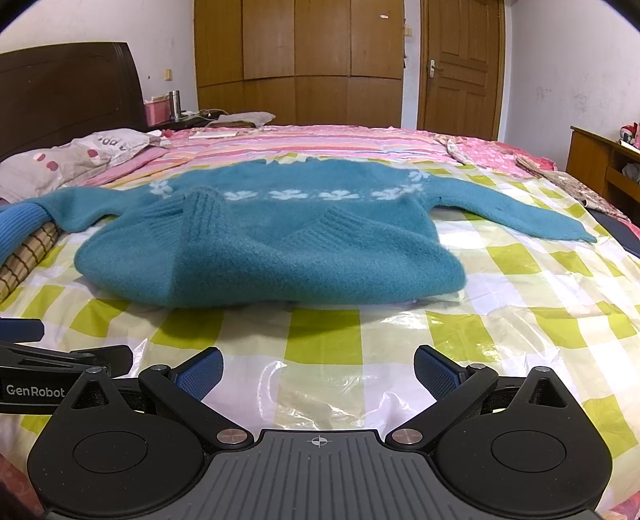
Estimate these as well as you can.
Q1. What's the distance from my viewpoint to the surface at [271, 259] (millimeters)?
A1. ~201 millimeters

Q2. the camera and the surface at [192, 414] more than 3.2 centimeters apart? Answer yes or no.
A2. yes

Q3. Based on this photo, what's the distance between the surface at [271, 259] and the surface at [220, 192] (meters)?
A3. ~0.292 meters

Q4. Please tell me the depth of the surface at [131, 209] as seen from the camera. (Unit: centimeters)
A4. ~35.4 centimeters

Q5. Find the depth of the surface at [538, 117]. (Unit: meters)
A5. ~1.834 meters

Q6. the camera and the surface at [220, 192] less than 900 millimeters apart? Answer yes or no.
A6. yes

